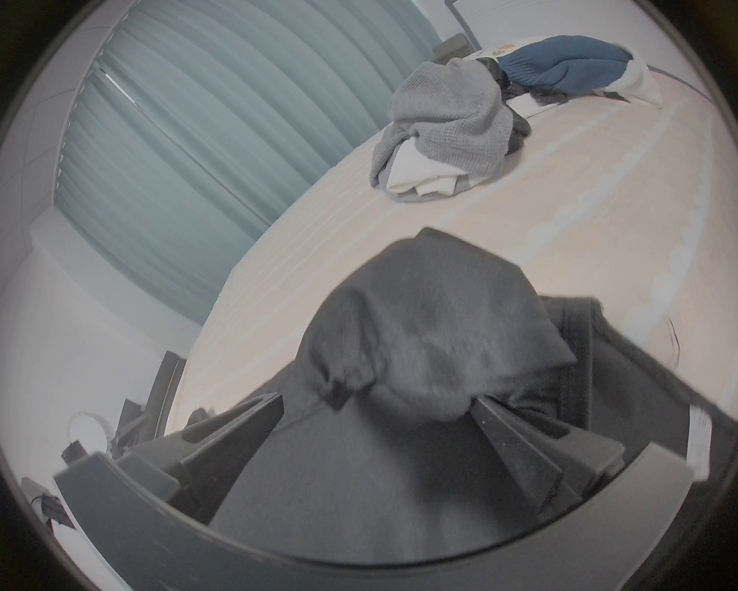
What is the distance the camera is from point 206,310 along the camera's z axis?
1.76m

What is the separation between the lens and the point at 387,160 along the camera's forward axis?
0.870 ft

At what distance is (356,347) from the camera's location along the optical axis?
0.296 ft

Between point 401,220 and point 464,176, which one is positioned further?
point 401,220

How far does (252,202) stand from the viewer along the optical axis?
1194 mm

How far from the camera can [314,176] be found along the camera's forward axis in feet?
3.80

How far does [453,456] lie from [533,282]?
0.10 m

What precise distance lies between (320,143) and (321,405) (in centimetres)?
137.7

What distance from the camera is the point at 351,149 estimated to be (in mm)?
1073

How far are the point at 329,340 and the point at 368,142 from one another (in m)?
0.92

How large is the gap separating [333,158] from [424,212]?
123.4 centimetres

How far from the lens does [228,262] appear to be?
1.46 m

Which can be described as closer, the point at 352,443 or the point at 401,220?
the point at 352,443

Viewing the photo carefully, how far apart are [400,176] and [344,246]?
11.1 centimetres

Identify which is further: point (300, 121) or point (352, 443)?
point (300, 121)

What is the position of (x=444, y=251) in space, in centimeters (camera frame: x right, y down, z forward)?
(3.5, -2.1, 8.8)

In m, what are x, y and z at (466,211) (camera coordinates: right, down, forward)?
(0.085, -0.073, 0.154)

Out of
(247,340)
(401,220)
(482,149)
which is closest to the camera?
(482,149)

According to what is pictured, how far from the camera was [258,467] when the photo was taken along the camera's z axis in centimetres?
13.2

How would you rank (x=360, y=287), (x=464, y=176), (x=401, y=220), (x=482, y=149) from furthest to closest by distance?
1. (x=401, y=220)
2. (x=464, y=176)
3. (x=482, y=149)
4. (x=360, y=287)

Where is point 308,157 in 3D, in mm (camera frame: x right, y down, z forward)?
(-376, -870, 1072)

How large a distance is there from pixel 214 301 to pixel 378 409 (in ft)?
7.33

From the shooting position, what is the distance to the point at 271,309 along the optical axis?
29.9 cm
